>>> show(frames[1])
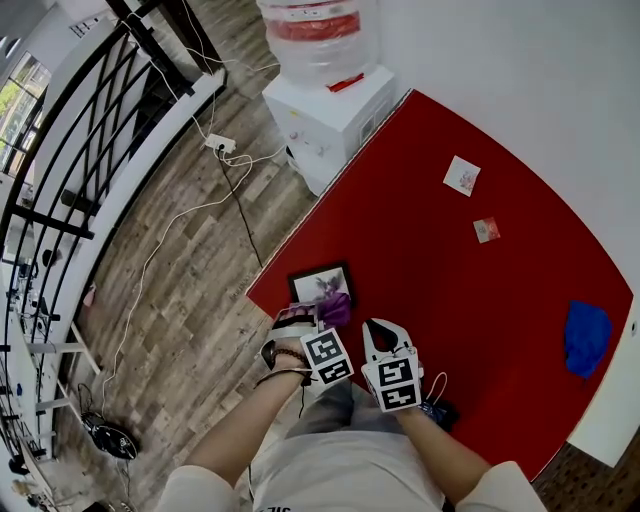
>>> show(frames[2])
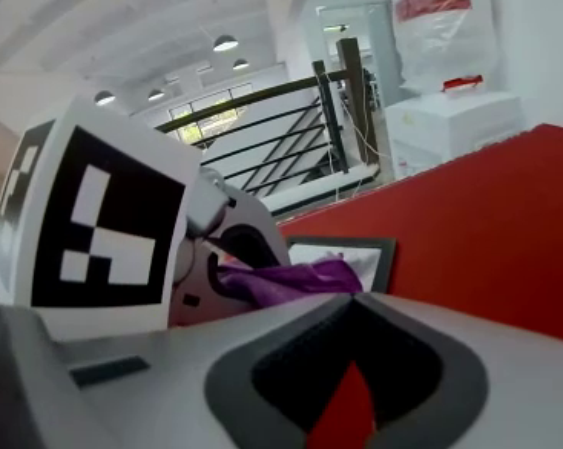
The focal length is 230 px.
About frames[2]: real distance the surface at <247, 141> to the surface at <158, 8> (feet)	12.8
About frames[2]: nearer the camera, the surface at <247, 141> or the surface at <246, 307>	surface at <246, 307>
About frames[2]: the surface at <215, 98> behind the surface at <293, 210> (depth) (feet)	9.9
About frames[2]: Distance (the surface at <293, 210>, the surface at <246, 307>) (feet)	6.6
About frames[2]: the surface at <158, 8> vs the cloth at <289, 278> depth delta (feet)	10.2
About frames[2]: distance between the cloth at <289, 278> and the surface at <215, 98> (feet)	20.0
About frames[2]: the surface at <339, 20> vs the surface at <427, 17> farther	surface at <339, 20>
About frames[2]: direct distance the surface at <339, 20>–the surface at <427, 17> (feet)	13.9
